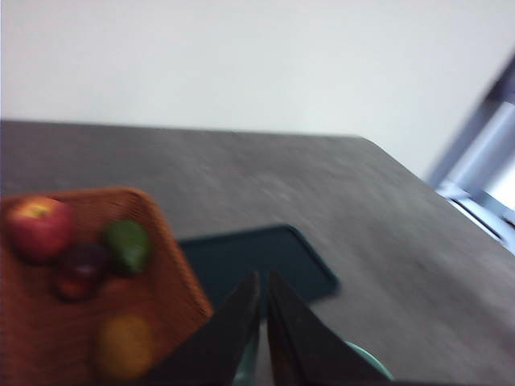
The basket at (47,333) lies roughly 36.0 centimeters from the fingertips.
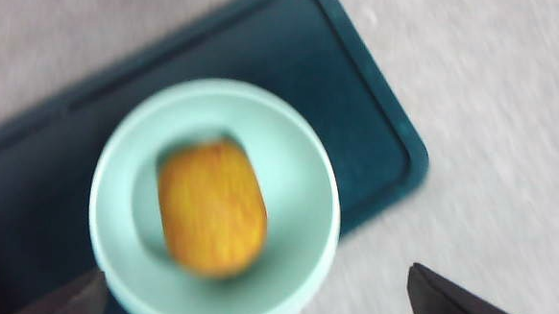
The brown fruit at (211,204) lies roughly 10.4 centimeters from the fingertips.
